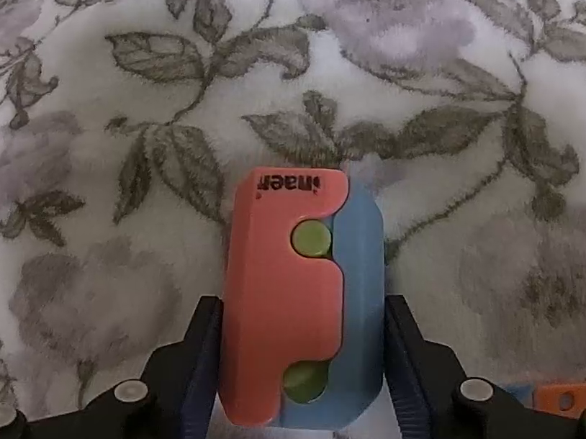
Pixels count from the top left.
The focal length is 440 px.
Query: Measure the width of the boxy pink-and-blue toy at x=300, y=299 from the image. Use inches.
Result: 1.7 inches.
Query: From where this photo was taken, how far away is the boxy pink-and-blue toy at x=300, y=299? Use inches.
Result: 4.3 inches.
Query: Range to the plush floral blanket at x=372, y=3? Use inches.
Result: 6.4 inches.
